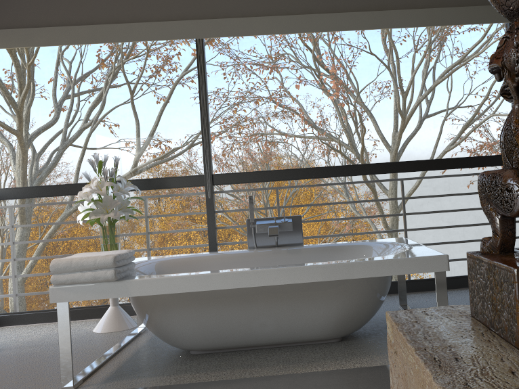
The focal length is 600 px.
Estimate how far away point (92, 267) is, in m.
2.957
